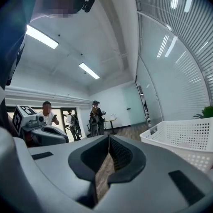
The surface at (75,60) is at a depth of 7 ft.
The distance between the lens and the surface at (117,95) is 12 ft.
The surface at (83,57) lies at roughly 7 ft from the camera.
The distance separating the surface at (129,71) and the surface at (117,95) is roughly 5 ft.
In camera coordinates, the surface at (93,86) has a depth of 14 ft.
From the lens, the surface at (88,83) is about 13 ft away.
